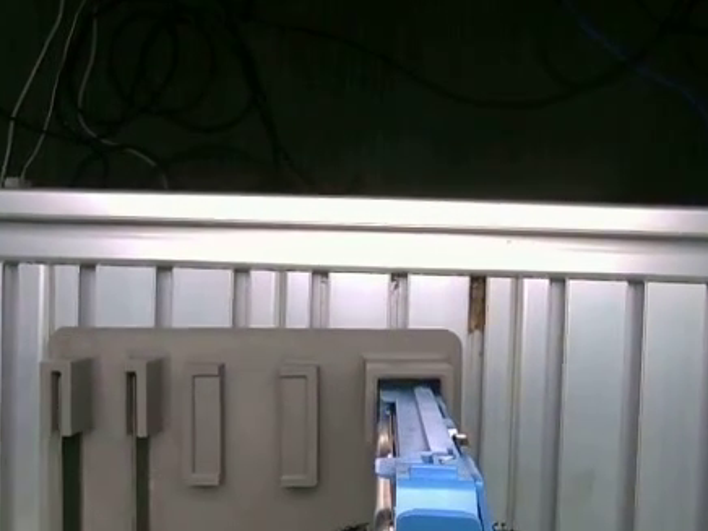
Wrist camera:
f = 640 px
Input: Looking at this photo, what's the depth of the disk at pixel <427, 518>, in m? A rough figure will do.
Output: It's about 0.13 meters away.
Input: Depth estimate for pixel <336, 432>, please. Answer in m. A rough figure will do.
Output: Close to 0.31 meters.
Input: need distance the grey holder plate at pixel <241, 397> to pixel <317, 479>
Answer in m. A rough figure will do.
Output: The distance is about 0.06 meters.
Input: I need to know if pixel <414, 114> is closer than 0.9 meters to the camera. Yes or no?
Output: no
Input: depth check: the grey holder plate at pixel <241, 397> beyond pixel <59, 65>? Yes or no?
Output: no
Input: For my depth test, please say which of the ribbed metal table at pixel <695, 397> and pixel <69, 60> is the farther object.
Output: Farther: pixel <69, 60>
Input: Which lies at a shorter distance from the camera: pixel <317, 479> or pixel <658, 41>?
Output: The closer one is pixel <317, 479>.
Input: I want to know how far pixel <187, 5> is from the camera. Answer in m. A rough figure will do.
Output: 1.18 meters.
